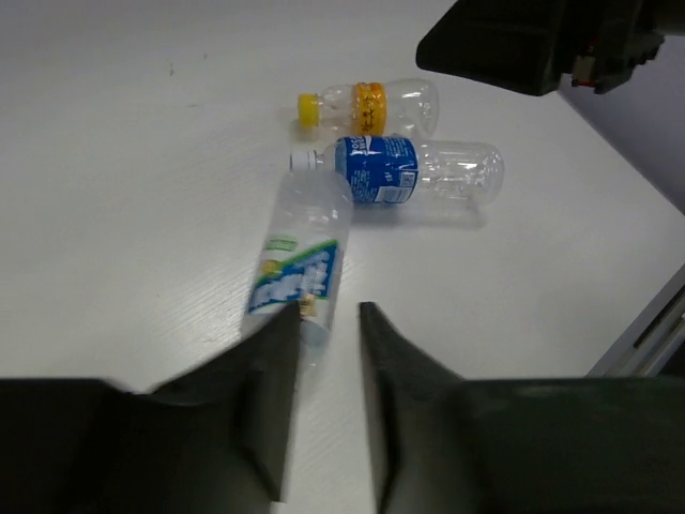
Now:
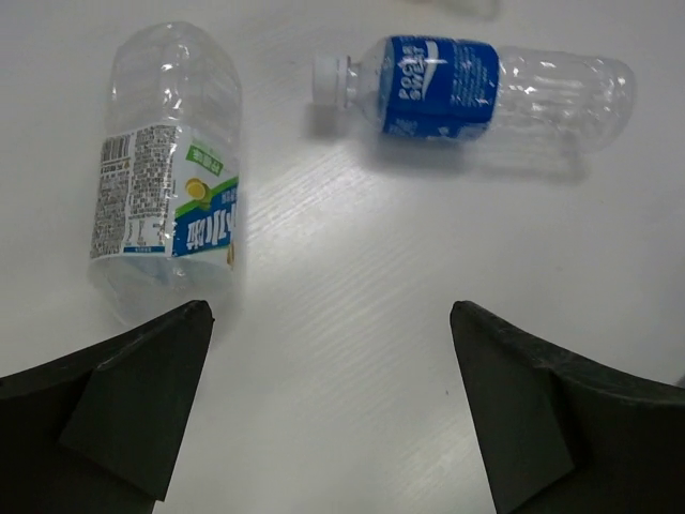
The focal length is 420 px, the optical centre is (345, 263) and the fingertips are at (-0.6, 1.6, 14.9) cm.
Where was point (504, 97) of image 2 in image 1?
[423, 174]
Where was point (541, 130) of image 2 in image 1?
[448, 192]
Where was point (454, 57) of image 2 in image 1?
[385, 148]
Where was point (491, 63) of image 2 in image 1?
[410, 151]
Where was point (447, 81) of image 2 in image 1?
[383, 164]
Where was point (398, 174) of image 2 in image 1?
[354, 229]
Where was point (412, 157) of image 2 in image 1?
[363, 217]
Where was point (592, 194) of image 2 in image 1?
[490, 237]
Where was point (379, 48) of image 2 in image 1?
[336, 145]
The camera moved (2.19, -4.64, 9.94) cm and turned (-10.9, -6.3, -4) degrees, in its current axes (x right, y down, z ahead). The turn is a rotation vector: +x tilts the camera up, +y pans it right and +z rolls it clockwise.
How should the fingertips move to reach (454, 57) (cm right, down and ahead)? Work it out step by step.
In image 1: (385, 148)
Lens distortion: small
Corrected for the turn = (385, 148) rotated by (10.9, 6.3, 4) degrees = (449, 58)
Shift in x = 449 − 454 = -5 px, too small to triangulate
Estimated depth ≈ 25.2 cm
Right of the camera ≈ 6.6 cm
Down from the camera ≈ -12.5 cm
Offset = (right, down, depth) − fingertips = (6.6, -12.5, 25.2) − (-0.6, 1.6, 14.9) = (7.2, -14.1, 10.3) cm
Between the fingers? no
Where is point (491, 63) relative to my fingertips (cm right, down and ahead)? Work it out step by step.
In image 1: (410, 151)
Lens distortion: small, but the point shifts too little to triangulate reliably
Estimated depth ≈ 25.6 cm
Right of the camera = (x − centre x) × depth ÷ focal length = (491 − 345) × 25.6 ÷ 420 = 8.9 cm
Down from the camera = (y − centre y) × depth ÷ focal length = (63 − 263) × 25.6 ÷ 420 = -12.2 cm
Offset = (right, down, depth) − fingertips = (8.9, -12.2, 25.6) − (-0.6, 1.6, 14.9) = (9.5, -13.8, 10.7) cm
Between the fingers? no
